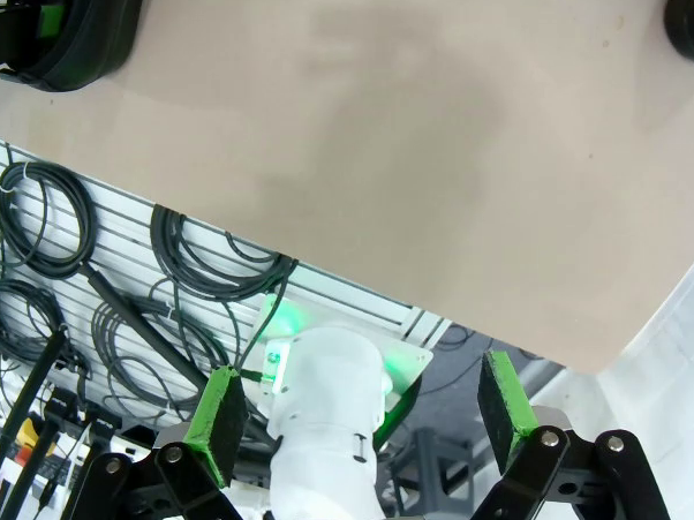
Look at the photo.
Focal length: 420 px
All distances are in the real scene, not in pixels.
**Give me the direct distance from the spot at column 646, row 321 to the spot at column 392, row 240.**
28.7 cm

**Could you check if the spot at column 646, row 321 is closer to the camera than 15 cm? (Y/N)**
N

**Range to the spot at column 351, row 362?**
50.8 cm

